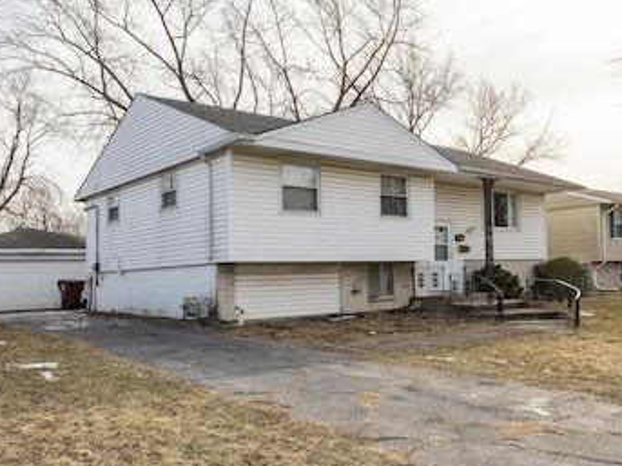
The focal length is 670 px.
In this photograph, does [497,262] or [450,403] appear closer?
[450,403]

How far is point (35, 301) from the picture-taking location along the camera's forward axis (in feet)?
84.7

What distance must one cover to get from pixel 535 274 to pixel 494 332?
10219mm

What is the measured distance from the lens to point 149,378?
27.6ft

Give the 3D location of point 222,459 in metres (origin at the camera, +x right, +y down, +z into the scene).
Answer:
(-0.61, 1.59, 4.99)

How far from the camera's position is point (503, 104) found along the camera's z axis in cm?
3884

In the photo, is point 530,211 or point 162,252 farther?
point 530,211

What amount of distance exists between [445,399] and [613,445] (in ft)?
6.66

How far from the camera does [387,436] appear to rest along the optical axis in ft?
18.8

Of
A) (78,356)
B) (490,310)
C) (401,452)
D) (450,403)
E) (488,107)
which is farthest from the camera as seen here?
(488,107)

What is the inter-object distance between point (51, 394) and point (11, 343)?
18.0ft

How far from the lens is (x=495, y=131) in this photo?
128 feet

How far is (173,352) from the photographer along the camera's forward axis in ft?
35.8

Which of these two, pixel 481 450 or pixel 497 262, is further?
pixel 497 262

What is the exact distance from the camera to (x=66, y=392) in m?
7.41

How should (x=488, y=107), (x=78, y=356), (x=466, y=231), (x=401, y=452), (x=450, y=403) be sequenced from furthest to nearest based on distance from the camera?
(x=488, y=107) → (x=466, y=231) → (x=78, y=356) → (x=450, y=403) → (x=401, y=452)

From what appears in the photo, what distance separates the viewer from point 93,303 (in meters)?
22.1

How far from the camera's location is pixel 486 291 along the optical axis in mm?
19344

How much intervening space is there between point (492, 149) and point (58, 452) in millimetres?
36927

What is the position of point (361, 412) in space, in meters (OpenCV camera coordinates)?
(0.51, 1.72, 6.59)

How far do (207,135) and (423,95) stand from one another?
22.9 metres

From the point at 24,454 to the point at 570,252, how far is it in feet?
85.5

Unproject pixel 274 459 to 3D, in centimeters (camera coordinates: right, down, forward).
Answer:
(-24, 160, 498)
